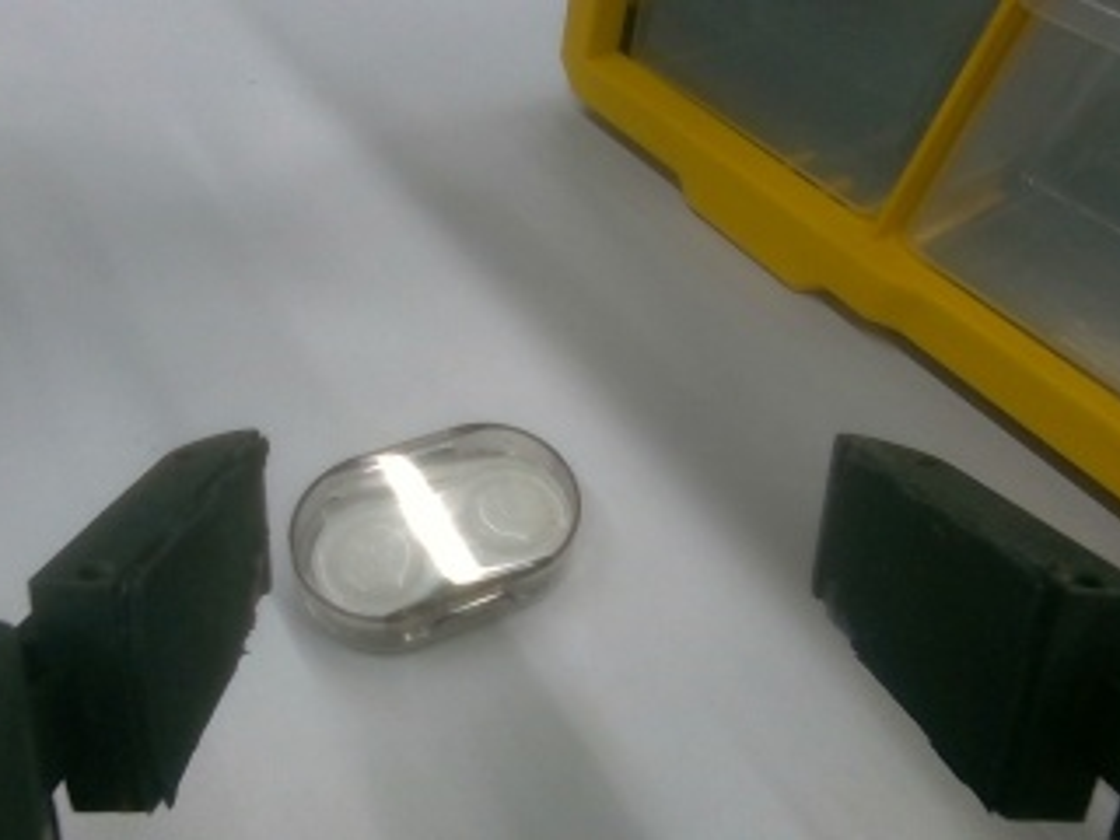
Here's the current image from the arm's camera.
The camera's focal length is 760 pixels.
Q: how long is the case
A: ~6.1cm.
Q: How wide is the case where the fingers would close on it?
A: ~4.2cm.
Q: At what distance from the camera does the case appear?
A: ~15.8cm.
